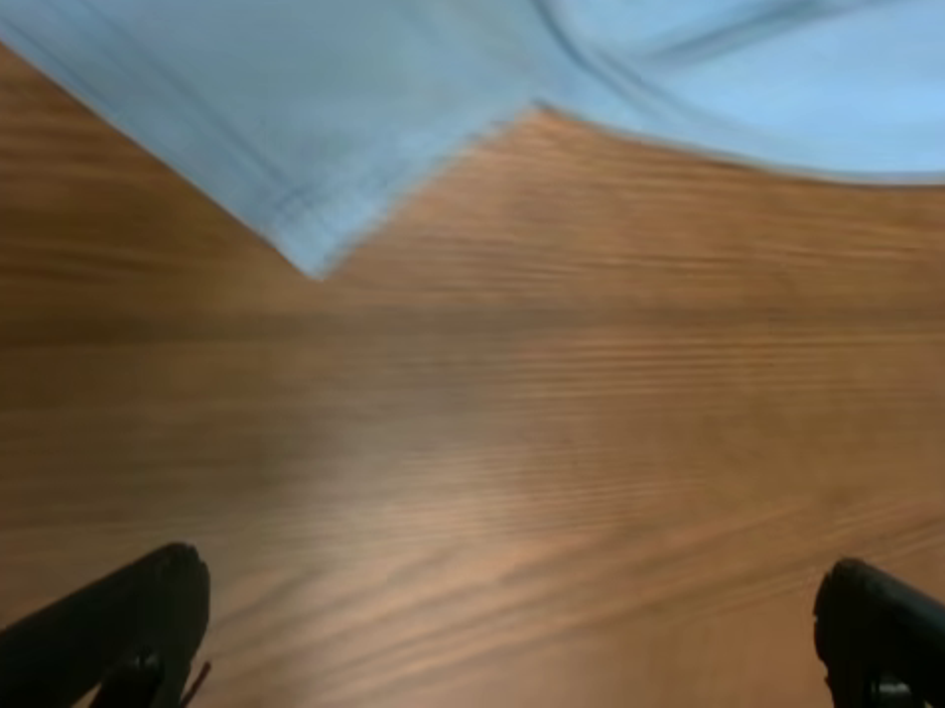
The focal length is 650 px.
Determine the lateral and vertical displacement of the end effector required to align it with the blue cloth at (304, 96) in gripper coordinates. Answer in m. Move 0.056 m left and 0.058 m up.
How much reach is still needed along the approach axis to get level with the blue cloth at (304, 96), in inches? Looks like 4.5 in.
